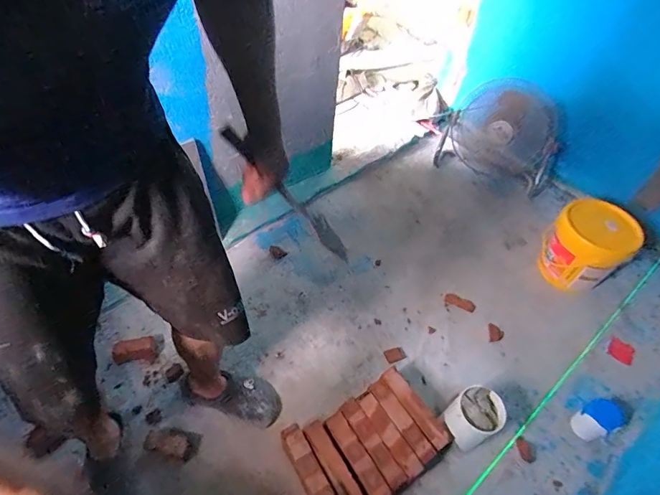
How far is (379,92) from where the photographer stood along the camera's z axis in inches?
85.02

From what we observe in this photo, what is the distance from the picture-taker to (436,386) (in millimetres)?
1215

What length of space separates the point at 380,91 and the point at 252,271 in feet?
4.261

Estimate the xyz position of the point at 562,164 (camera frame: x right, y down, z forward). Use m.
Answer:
(0.958, -0.342, 1.712)

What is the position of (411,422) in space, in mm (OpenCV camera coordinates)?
(202, 433, 1025)

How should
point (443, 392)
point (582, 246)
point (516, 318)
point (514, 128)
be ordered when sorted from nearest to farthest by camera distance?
point (443, 392)
point (582, 246)
point (516, 318)
point (514, 128)

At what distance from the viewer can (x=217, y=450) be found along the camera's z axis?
1.081m

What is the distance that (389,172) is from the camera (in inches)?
71.18

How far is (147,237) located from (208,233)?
106 mm

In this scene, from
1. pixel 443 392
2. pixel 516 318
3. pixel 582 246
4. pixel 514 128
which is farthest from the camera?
pixel 514 128

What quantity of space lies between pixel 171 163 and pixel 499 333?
113.0 cm

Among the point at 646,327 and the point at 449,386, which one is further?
the point at 646,327

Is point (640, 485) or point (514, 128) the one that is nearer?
point (640, 485)

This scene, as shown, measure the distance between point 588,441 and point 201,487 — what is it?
1.028m

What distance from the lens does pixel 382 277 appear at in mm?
1500

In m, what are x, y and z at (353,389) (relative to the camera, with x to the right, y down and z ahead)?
(0.067, 0.409, 1.191)

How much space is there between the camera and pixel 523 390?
1197 mm

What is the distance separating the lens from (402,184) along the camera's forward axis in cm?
177.5

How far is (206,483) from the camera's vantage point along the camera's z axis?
103.3 cm

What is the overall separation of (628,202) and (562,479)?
1159mm

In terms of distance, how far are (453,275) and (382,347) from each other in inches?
16.49

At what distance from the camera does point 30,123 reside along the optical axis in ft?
1.626

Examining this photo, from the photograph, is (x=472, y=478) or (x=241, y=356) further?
(x=241, y=356)
